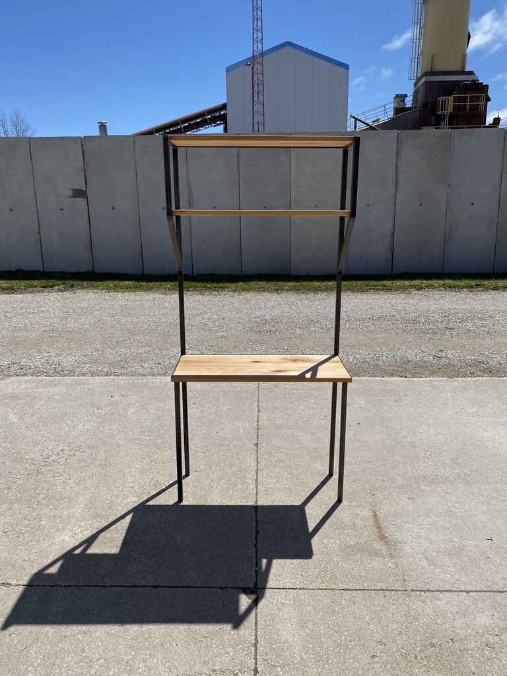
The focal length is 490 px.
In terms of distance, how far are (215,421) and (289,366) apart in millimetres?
1176

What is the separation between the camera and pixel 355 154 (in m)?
2.30

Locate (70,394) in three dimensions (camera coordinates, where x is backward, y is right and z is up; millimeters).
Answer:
(-4258, -1594, -493)

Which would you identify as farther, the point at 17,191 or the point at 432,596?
the point at 17,191

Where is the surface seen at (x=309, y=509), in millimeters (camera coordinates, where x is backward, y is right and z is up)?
(-2711, 310, -956)

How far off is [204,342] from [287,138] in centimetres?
385

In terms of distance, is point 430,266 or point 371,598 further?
point 430,266

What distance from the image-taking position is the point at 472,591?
2111 mm

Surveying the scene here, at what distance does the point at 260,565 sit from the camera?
2.28 m

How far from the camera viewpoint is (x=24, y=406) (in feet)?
13.1

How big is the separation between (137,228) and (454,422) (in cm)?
960

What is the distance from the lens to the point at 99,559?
90.7 inches

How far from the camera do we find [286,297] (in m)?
9.23

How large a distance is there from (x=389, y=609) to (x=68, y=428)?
2546 millimetres

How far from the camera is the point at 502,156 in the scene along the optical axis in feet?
36.1

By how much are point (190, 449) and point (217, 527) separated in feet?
2.85

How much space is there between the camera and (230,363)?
2.88m

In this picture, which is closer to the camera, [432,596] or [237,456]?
[432,596]

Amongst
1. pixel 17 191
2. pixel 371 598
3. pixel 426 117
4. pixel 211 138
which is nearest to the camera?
pixel 371 598

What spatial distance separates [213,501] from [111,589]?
0.79m

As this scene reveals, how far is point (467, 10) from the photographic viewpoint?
91.8 ft

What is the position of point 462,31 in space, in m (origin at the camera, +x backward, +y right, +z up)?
(-28.27, 12.11, 17.78)

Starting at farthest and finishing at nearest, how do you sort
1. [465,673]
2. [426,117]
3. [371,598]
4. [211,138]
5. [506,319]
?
[426,117], [506,319], [211,138], [371,598], [465,673]
